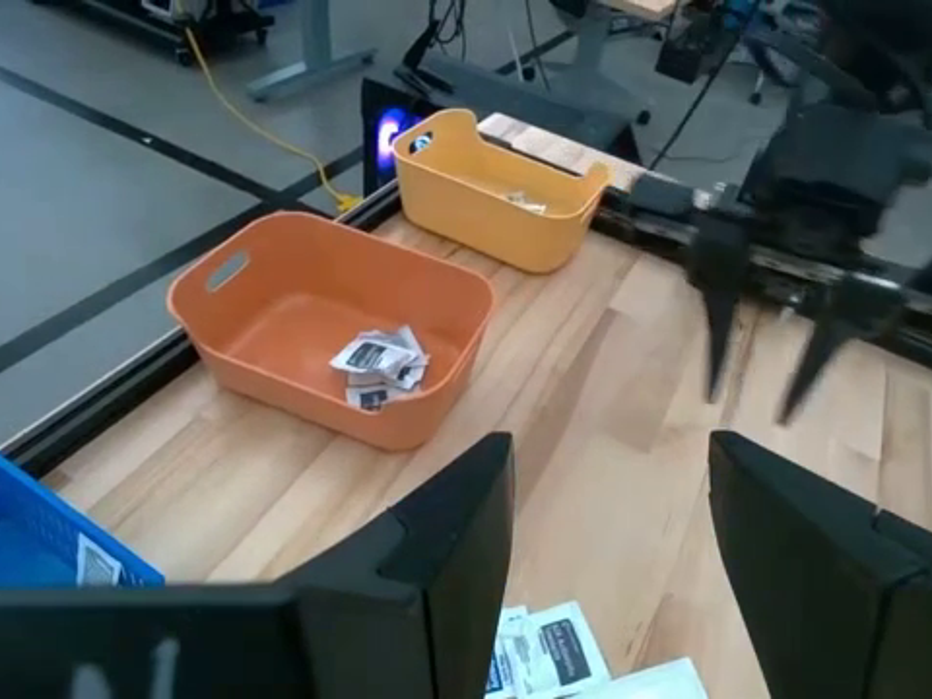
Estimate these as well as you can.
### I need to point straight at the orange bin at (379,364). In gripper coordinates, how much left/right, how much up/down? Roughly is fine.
Move 6 inches to the left and 5 inches down.

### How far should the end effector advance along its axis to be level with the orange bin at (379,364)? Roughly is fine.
Close to 14 inches.

